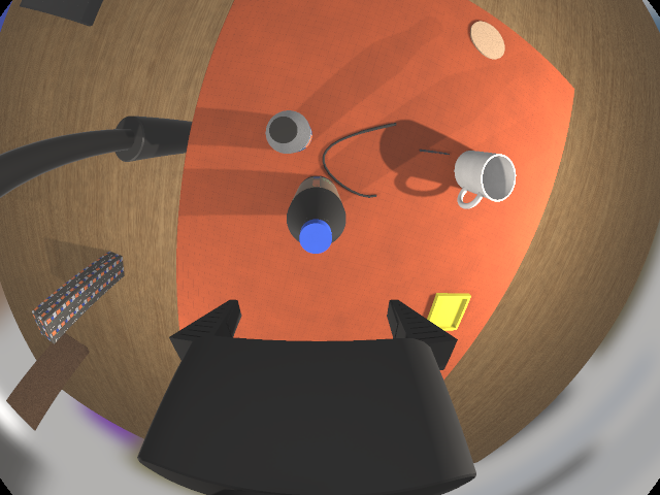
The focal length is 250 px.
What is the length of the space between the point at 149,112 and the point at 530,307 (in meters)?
2.784

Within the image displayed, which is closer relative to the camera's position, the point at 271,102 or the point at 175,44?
the point at 271,102

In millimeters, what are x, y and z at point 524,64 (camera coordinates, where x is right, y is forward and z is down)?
(408, 310, -384)

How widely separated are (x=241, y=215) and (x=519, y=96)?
0.603m

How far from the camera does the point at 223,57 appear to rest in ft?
1.017

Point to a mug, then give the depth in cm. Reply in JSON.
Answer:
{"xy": [493, 176], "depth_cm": 38.4}

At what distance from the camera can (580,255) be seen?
1.333 metres

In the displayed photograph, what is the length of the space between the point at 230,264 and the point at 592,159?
7.551 feet

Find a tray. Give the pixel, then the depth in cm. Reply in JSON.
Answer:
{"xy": [449, 309], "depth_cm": 52.5}

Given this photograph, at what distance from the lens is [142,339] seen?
56.86 inches

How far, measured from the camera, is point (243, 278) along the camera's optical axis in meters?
0.473

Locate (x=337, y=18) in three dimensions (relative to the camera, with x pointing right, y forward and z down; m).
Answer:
(0.013, 0.293, -0.382)

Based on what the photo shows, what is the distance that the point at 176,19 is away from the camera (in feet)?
2.289

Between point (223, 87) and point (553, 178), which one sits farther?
point (553, 178)

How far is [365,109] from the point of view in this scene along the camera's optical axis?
36.2 cm

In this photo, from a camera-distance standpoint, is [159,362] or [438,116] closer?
[438,116]

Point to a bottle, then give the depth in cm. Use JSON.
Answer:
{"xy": [316, 209], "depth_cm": 25.2}

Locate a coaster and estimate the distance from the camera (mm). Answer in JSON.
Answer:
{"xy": [487, 40], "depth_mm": 295}

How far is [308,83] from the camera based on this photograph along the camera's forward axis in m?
0.341

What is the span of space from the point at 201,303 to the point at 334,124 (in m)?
0.451

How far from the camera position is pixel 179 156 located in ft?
3.262
